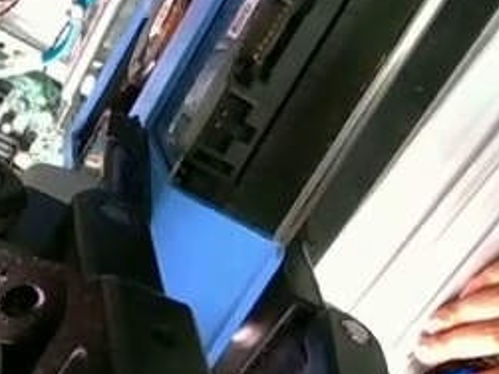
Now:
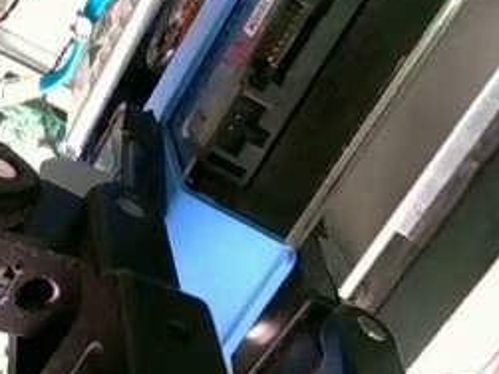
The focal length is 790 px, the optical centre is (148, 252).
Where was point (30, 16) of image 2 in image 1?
[34, 4]
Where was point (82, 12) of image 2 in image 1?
[76, 1]
